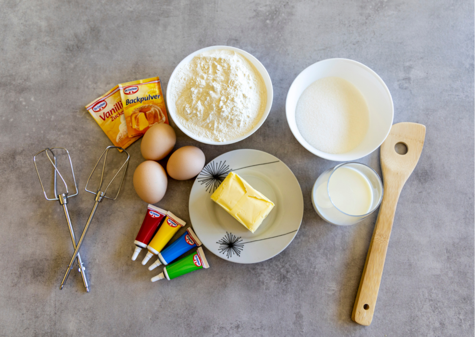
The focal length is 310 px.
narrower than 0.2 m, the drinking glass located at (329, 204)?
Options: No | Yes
Yes
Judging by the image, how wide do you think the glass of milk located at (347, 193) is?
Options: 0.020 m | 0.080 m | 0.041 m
0.080 m
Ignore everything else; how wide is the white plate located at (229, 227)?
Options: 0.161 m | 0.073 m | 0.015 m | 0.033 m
0.161 m
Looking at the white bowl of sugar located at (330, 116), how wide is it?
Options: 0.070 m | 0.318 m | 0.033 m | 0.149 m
0.149 m
